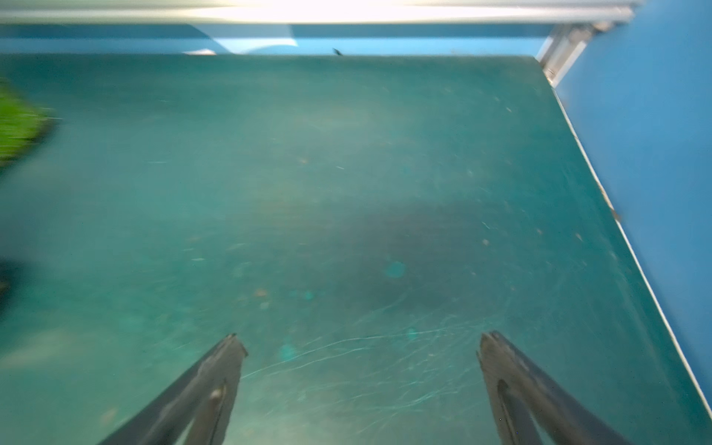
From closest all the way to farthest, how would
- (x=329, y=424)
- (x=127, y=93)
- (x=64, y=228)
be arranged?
(x=329, y=424) < (x=64, y=228) < (x=127, y=93)

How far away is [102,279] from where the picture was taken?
0.25 meters

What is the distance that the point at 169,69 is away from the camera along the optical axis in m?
0.39

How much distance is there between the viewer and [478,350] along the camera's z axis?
217 mm

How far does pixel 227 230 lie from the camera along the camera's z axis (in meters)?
0.27

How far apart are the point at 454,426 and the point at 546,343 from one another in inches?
4.20

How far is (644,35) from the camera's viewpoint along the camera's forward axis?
278mm

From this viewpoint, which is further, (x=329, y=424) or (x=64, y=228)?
(x=64, y=228)

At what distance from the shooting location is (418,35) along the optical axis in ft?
1.29

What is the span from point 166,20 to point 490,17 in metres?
0.43

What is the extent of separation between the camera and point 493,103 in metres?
0.35

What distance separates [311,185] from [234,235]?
3.87 inches

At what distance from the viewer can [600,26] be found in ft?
1.03

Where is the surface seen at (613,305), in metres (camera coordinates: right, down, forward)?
(0.242, 0.080, 0.234)

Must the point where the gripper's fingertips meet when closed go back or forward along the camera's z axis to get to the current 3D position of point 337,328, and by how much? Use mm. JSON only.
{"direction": "forward", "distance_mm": 130}

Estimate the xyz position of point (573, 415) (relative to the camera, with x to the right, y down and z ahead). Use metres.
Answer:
(0.052, 0.045, 0.060)

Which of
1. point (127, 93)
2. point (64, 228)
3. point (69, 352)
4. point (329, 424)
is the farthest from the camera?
point (127, 93)

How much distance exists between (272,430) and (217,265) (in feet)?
0.47

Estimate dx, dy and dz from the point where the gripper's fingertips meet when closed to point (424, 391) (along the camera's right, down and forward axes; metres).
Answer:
(0.056, 0.085, 0.109)

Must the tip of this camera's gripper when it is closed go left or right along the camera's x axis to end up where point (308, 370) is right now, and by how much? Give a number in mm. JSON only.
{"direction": "left", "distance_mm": 40}

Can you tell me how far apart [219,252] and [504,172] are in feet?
1.10

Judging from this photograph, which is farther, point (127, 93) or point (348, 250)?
point (127, 93)

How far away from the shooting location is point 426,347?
218 millimetres

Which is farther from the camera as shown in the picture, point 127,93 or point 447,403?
point 127,93

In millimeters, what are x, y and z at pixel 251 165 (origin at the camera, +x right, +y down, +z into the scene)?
(-128, -56, 308)

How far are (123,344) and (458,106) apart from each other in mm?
451

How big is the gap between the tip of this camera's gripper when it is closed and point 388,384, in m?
0.14
